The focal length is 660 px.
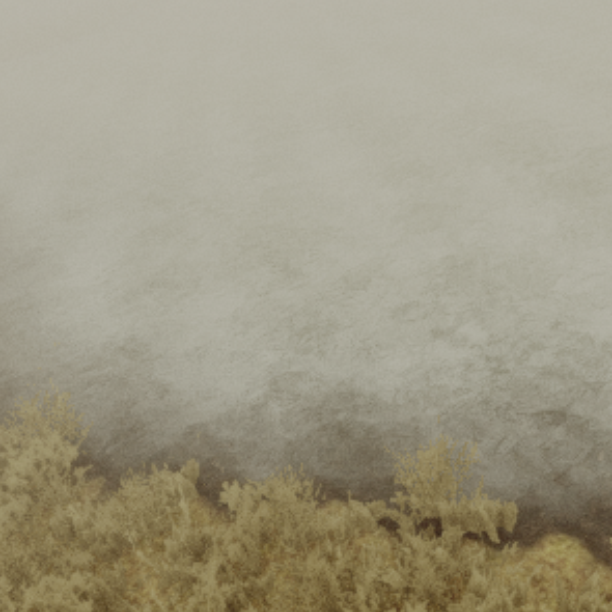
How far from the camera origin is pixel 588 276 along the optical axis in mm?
8015

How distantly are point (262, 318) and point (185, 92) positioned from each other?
17.2 meters

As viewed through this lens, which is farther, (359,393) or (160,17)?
(160,17)

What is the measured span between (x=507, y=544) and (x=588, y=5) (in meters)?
23.6

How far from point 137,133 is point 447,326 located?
14.7 m

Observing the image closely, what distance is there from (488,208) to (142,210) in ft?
22.8

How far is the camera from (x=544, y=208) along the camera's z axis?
1001cm

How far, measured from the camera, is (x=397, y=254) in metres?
9.76

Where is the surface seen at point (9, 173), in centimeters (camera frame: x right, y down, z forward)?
(-768, -333, 1874)

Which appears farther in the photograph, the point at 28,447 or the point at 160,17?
the point at 160,17

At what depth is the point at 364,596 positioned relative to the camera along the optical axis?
4059 millimetres

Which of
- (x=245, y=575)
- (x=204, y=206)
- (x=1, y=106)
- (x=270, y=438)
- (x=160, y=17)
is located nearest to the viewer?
(x=245, y=575)

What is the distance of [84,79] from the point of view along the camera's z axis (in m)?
31.3

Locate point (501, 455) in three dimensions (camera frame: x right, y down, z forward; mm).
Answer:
(1714, 1315, 5563)

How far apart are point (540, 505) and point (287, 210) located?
824 cm

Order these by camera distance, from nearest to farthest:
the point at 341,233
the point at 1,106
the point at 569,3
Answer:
the point at 341,233 < the point at 569,3 < the point at 1,106

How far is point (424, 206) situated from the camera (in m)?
11.1

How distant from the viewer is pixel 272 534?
17.5 ft

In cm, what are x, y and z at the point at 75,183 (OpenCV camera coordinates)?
(-531, -274, 1656)

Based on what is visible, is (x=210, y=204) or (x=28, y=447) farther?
(x=210, y=204)

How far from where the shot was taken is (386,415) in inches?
253

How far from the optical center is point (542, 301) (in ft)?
25.4

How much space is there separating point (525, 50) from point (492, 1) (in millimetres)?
10635
